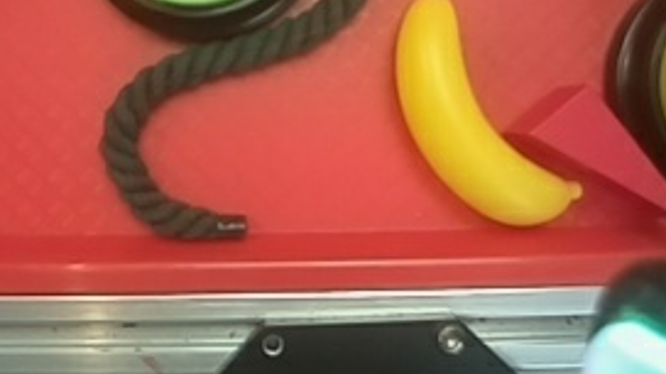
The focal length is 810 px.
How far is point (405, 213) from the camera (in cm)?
28.7
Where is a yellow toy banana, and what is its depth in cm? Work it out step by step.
Pixel: (490, 177)
Edge pixels: (401, 27), (537, 224)
Span in the image = sqrt((537 - 401)^2 + (224 - 27)^2) = 239 px
Real span: about 8.1 cm
Depth = focal length * real span / span in the image = 810 * 8.1 / 239 = 27.5 cm
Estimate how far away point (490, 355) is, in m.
0.27
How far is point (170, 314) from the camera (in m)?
0.28
